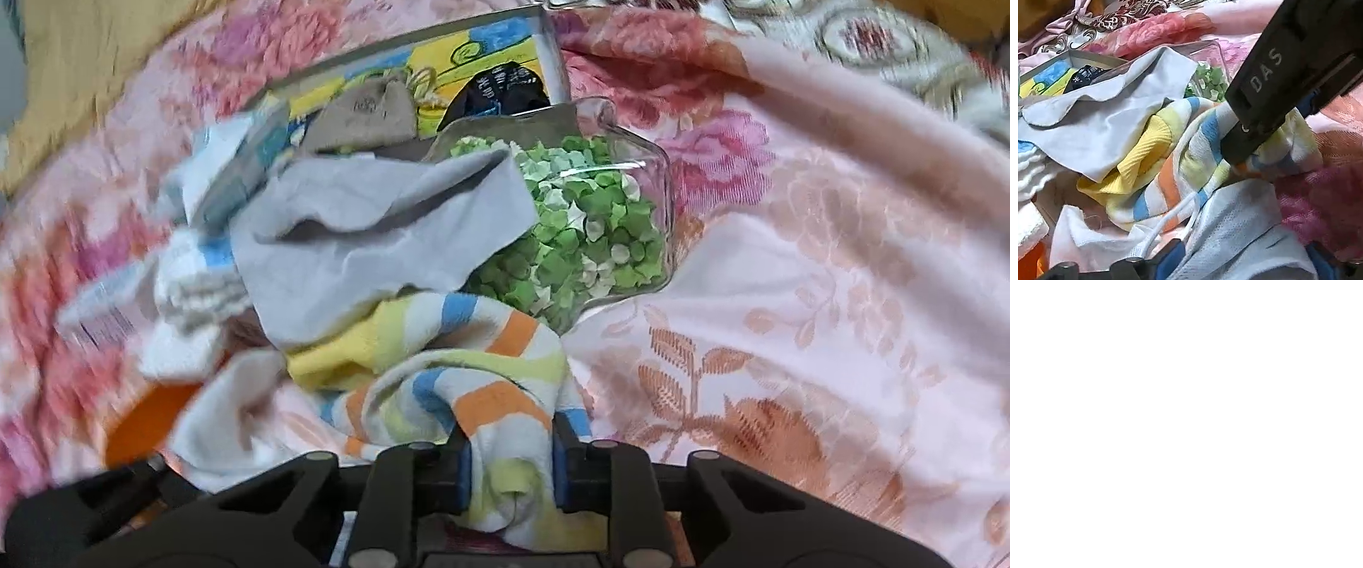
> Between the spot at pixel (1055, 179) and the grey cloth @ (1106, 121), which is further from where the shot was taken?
grey cloth @ (1106, 121)
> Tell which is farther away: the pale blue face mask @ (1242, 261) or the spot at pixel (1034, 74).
spot at pixel (1034, 74)
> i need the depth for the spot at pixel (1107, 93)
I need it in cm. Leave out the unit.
20.8
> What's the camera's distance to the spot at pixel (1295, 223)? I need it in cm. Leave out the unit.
16.4
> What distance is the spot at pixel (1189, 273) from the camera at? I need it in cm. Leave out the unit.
12.0
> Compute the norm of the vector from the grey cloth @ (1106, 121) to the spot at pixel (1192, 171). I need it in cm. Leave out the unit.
7.6
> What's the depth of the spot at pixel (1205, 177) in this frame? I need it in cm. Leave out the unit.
16.7
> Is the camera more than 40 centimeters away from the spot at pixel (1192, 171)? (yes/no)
no
